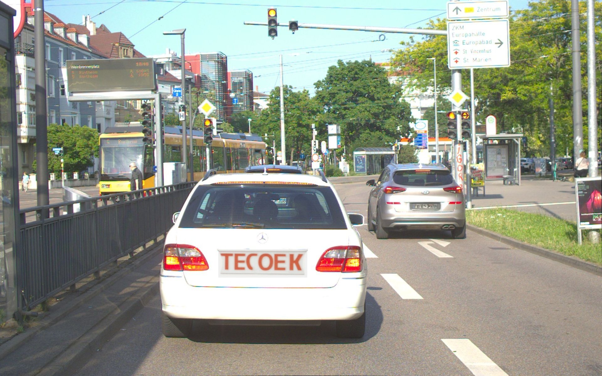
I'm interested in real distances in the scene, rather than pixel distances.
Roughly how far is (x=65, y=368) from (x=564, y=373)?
3.72 metres

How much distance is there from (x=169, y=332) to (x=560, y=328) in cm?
387

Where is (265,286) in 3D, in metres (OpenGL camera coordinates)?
(-0.26, -0.80, -8.38)

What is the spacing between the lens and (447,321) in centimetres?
1084

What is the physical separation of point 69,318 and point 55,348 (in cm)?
150

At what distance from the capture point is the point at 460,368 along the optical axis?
8.23 meters

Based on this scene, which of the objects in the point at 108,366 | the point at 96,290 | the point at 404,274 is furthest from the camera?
the point at 404,274

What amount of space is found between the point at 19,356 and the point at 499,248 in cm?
1430

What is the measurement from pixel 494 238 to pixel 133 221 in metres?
10.8

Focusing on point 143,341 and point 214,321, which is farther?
point 143,341

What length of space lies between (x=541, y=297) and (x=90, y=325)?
5.81 metres

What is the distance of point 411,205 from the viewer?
2234 centimetres

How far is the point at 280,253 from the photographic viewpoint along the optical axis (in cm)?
882

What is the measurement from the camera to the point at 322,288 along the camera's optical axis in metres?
8.37

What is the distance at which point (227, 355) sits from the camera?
349 inches

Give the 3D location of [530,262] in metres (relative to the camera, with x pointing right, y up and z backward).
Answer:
(3.83, -1.29, -17.82)

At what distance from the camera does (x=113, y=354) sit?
29.2 ft

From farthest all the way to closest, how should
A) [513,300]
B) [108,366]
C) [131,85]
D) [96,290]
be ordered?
1. [131,85]
2. [513,300]
3. [96,290]
4. [108,366]

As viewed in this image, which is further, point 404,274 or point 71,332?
point 404,274

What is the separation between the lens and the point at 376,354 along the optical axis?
8.98 metres

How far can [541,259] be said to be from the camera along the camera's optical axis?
1843 centimetres

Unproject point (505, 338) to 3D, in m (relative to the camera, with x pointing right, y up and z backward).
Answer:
(1.89, -1.40, -9.83)

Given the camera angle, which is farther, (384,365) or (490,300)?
(490,300)
